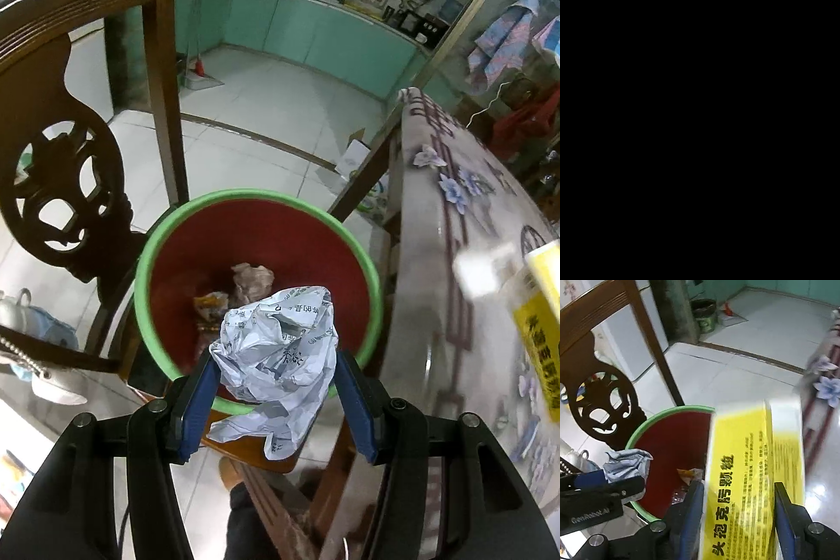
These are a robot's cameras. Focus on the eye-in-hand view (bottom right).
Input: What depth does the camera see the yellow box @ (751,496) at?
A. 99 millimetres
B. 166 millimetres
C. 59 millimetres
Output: A
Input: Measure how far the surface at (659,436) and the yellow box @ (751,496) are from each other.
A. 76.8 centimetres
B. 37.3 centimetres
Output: B
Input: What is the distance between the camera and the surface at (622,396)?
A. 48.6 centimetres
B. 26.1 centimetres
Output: A
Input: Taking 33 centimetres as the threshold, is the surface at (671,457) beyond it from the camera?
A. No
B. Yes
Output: B
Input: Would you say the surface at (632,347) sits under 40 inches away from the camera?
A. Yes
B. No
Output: B
